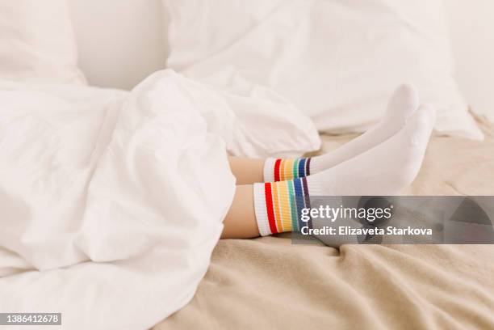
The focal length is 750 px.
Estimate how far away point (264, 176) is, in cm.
116.3
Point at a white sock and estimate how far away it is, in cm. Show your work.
Position in the image: (347, 176)
Edges: (257, 218), (429, 136)
Apparent span = √((429 - 257)² + (218 - 136)²) = 191 px
Physical span ≈ 26.5 cm
Depth = focal length · physical span / apparent span = 750 · 26.5 / 191 = 104.1 cm
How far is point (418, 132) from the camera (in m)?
1.021
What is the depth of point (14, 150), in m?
1.055
